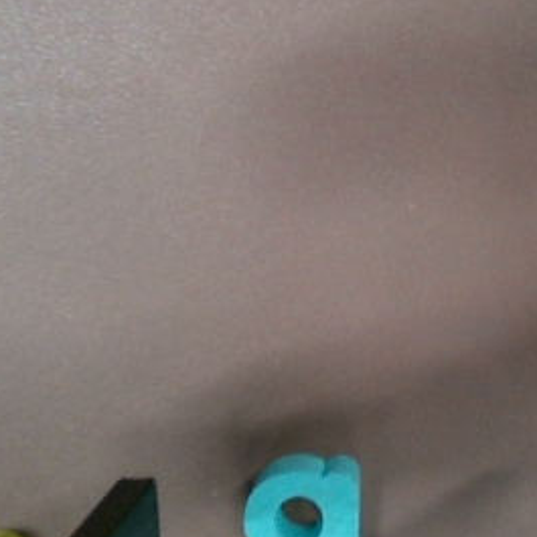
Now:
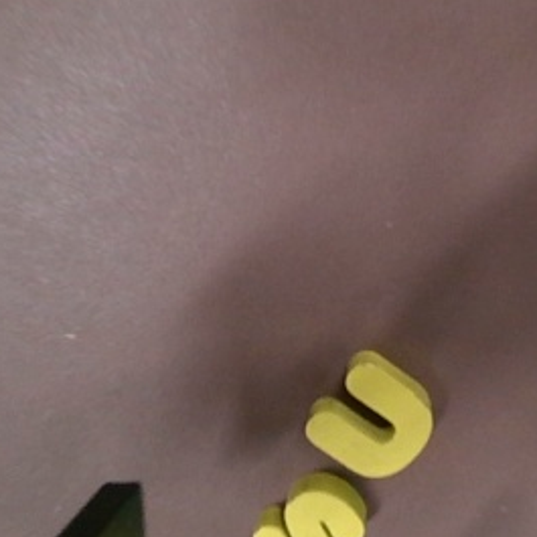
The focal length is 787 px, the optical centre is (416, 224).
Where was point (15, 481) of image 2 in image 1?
out of view
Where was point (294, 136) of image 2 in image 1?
[5, 317]
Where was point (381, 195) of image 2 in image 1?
[72, 399]
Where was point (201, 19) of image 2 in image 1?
out of view
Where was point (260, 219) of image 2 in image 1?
out of view
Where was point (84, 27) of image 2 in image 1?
out of view
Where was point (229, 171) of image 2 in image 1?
out of view
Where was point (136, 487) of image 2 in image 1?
on the gripper
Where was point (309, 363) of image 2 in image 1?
out of view
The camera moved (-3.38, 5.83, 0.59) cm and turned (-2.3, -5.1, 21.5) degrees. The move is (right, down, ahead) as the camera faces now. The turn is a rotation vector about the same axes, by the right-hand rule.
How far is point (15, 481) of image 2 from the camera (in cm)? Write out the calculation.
In image 1: out of view, so can't triangulate
Depth by eye ≈ 18.1 cm
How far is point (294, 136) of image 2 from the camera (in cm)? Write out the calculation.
In image 1: (5, 317)
Lens distortion: small
Without the rotation = (5, 317) rotated by (2.3, 5.1, -21.5) degrees = (145, 408)
Parallax in y = 408 − 136 = 272 px
Pixels from centre = 408 − 224 = 184 px
Depth = (focal length × move down − pixels from centre × move ahead) ÷ parallax = (787 × 5.83 − 184 × 0.59) ÷ 272 = (4588.21 − 108.56) ÷ 272 = 4479.65 ÷ 272 = 16.5 cm
